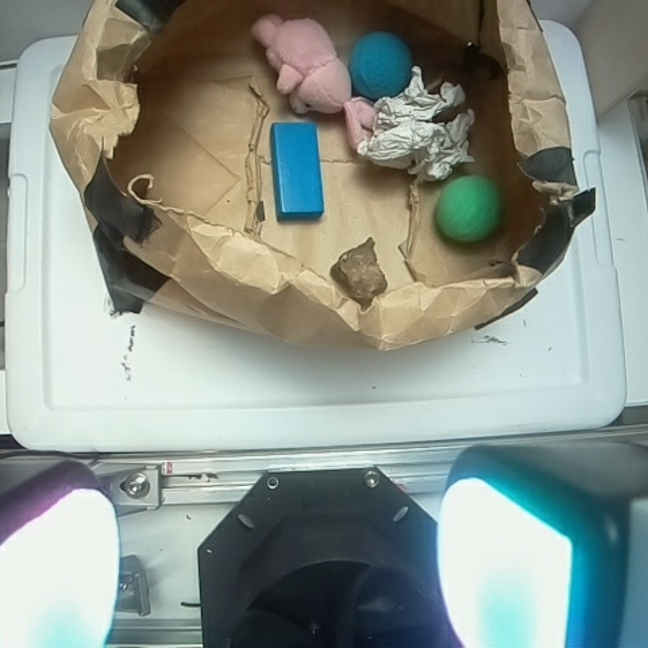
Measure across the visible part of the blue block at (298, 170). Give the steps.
True size: about 3.1 cm
Opposite edges: (273, 173), (320, 169)
Size in pixels = sqrt((320 - 273)^2 + (173 - 169)^2) = 47 px
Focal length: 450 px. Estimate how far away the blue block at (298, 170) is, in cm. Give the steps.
Depth = focal length * true size / size in pixels = 450 * 3.1 / 47 = 29.7 cm
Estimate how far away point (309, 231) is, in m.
0.296
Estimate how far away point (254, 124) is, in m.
0.302
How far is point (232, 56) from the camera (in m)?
0.302
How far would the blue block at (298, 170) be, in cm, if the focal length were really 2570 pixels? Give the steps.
Depth = focal length * true size / size in pixels = 2570 * 3.1 / 47 = 169.5 cm
